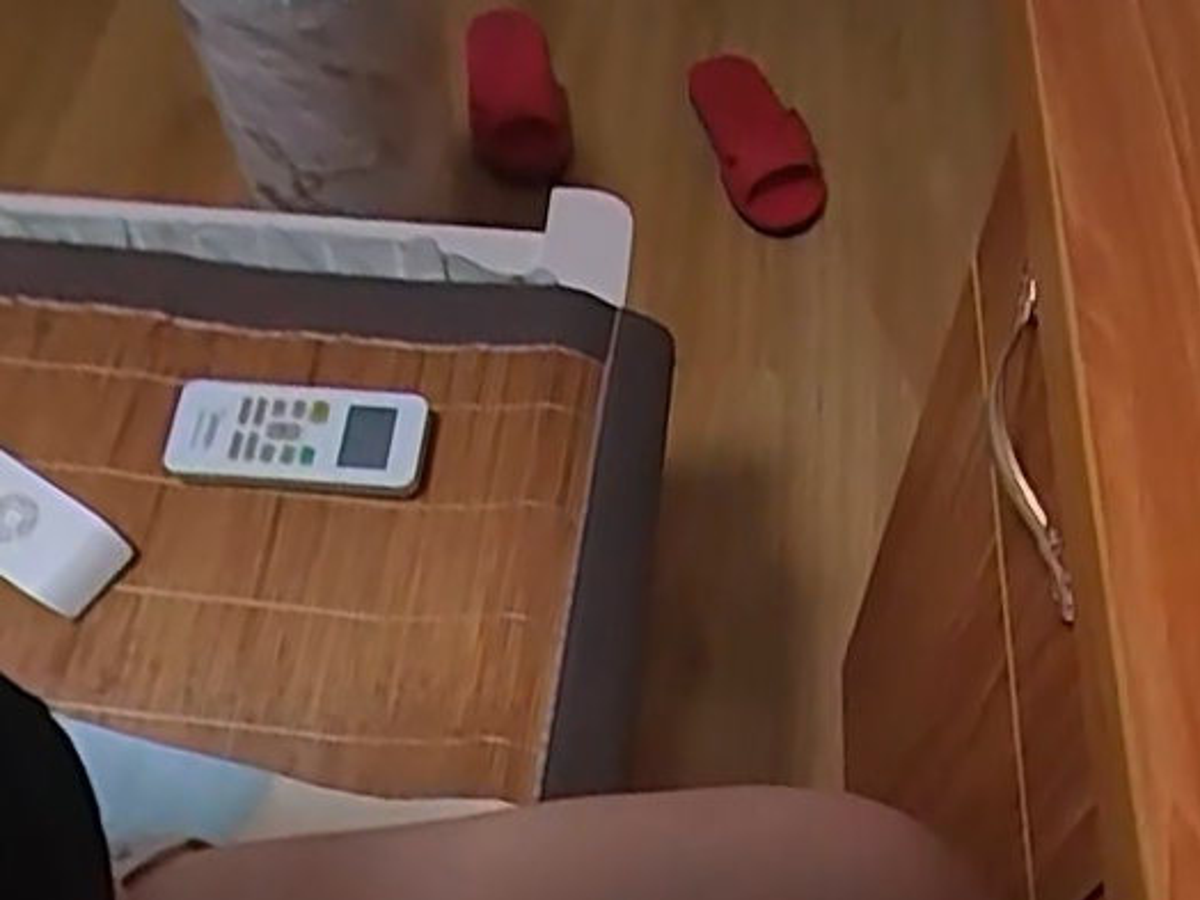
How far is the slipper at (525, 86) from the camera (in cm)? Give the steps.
Opposite edges: (505, 8), (527, 185)
Actual size across the line of sight ≈ 17.9 cm
Size in pixels = √((527 − 505)² + (185 − 8)²) = 178 px
Focal length ≈ 1300 px
Depth = focal length × actual size / size in pixels = 1300 × 17.9 / 178 = 130.7 cm
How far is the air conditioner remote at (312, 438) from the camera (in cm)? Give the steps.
Opposite edges: (170, 426), (428, 446)
Actual size across the line of sight ≈ 13.2 cm
Size in pixels = √((428 − 170)² + (446 − 426)²) = 259 px
Depth = focal length × actual size / size in pixels = 1300 × 13.2 / 259 = 66.3 cm
